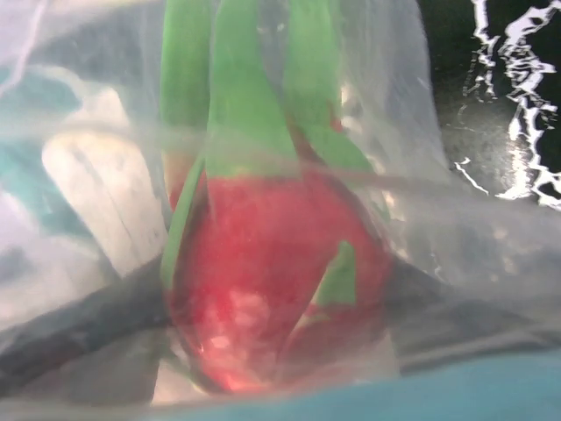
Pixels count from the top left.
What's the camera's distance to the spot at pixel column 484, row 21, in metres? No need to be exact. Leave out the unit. 0.23
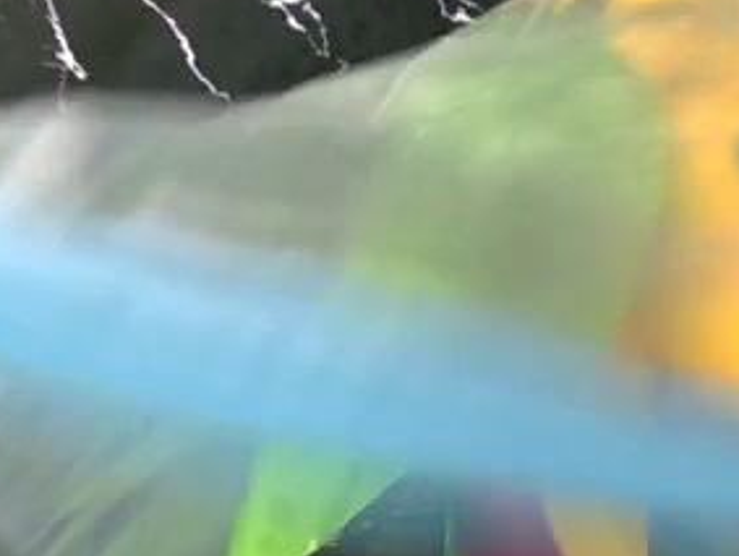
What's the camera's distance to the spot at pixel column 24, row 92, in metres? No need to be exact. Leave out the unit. 0.33
